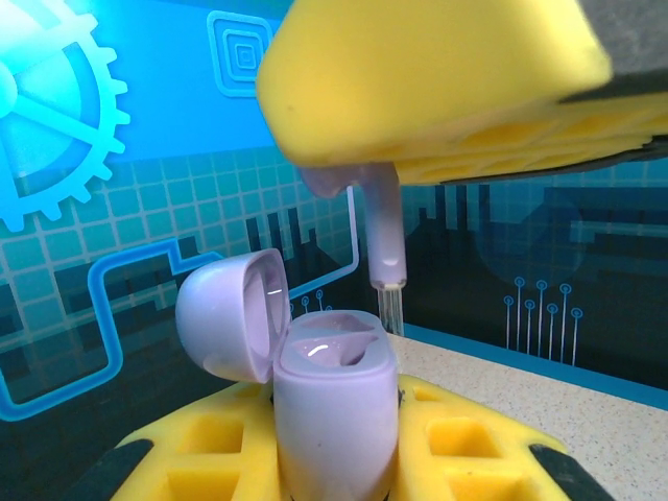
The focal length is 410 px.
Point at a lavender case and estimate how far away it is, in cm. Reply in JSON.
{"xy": [334, 406], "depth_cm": 5.8}
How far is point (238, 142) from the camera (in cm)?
61.0
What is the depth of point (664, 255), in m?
0.559
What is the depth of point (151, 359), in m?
0.542
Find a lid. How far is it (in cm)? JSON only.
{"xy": [224, 317], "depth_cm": 6.5}
